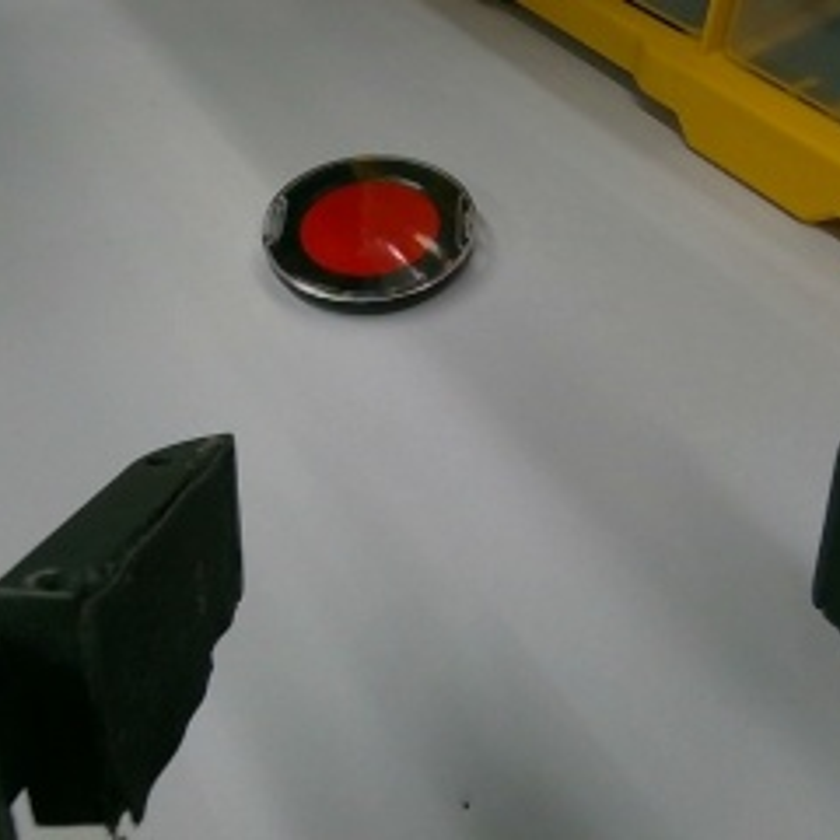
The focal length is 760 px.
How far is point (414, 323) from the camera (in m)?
0.21
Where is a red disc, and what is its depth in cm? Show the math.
Location: (369, 225)
Opposite edges: (302, 229), (439, 229)
Span in the image = 439 - 302 = 137 px
True span ≈ 4.0 cm
Depth = focal length × true span / span in the image = 760 × 4.0 / 137 = 22.2 cm
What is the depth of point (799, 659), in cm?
15.2
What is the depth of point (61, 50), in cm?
29.8
